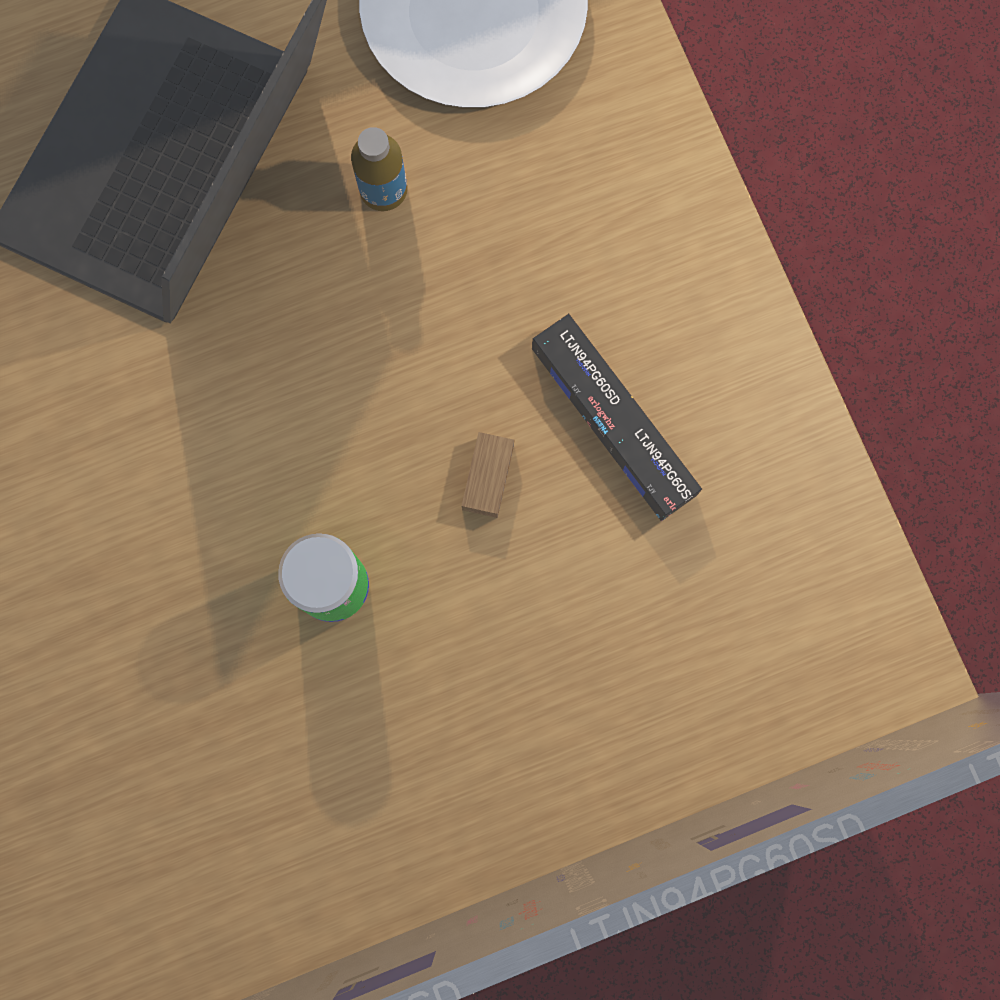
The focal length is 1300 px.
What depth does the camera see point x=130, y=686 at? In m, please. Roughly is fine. about 1.3 m
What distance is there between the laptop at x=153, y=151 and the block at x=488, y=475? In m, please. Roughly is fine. about 0.5 m
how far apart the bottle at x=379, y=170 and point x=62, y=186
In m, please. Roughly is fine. about 0.4 m
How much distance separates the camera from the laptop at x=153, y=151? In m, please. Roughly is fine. about 1.4 m
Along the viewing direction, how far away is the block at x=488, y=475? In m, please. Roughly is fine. about 1.3 m
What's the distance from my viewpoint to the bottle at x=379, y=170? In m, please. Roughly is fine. about 1.3 m
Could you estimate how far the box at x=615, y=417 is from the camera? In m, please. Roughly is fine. about 1.3 m
